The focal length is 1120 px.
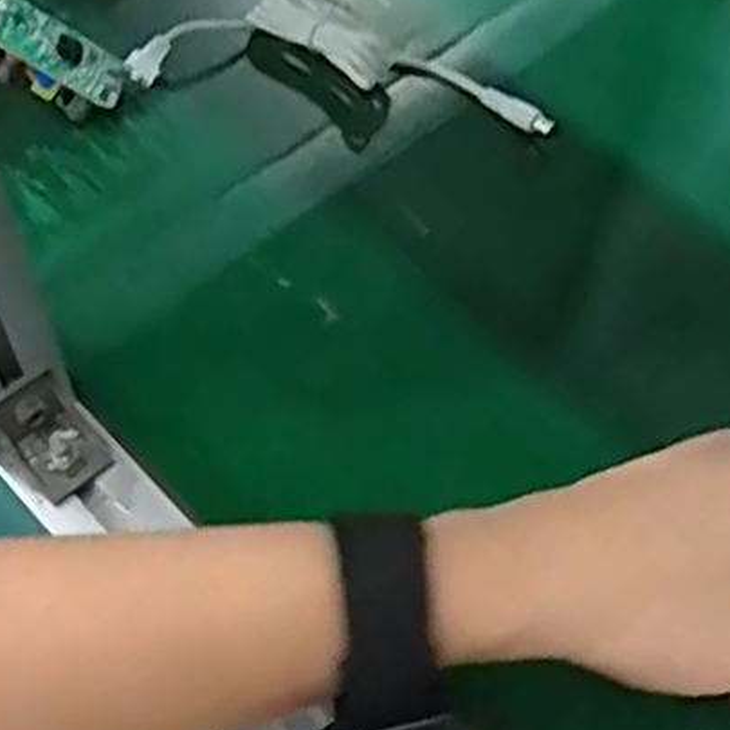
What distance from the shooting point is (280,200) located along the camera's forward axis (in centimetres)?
49.5

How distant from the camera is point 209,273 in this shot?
471 millimetres

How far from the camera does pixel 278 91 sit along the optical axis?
53.8 centimetres

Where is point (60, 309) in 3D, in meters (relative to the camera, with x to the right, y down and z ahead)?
(-0.119, -0.021, 0.435)

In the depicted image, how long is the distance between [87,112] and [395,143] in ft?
0.458

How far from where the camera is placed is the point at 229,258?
0.476 metres

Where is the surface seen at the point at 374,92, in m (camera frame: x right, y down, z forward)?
(0.003, -0.123, 0.529)

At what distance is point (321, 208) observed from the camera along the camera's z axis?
0.494m

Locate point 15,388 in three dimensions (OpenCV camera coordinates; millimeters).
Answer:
(-125, 9, 393)

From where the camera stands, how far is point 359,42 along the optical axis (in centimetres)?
52.2

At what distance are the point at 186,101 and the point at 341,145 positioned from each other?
0.077m

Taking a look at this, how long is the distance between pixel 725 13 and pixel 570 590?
426 millimetres

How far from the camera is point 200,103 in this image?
0.532m

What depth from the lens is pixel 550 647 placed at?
29.2 centimetres

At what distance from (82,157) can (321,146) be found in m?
0.107

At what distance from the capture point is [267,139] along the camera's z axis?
0.515 metres
